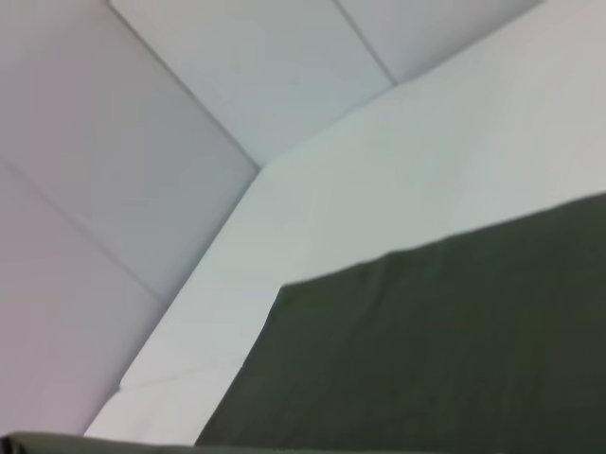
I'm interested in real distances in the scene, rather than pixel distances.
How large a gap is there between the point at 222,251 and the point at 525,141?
0.621 metres

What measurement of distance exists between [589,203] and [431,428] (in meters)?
0.215

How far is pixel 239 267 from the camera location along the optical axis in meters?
0.934

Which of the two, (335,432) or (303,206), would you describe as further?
(303,206)

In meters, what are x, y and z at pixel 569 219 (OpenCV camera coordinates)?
(0.206, -0.007, 0.455)

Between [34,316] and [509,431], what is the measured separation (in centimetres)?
77.0

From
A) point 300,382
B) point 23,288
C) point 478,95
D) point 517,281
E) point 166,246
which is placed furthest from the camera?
point 166,246

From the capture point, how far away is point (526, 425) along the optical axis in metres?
0.346

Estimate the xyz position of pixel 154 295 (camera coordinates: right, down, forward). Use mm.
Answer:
(-279, 122, 1045)

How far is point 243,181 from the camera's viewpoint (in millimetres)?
1251

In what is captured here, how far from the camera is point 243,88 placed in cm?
114.0

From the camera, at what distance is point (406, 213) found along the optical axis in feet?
2.150

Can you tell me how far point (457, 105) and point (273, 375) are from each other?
0.431m

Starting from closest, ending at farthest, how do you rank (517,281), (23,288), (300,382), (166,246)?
(517,281) → (300,382) → (23,288) → (166,246)

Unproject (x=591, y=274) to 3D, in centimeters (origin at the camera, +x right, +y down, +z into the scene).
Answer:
(19.5, 3.2, 39.8)

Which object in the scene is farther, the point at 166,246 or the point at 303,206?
the point at 166,246

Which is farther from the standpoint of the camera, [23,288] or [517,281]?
[23,288]

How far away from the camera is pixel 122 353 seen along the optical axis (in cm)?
97.3

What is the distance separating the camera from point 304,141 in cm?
118.7

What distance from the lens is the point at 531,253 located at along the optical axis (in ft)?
1.496

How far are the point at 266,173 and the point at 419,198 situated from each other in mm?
614

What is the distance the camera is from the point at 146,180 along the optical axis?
109.3 centimetres

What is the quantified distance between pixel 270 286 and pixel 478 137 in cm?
33.2
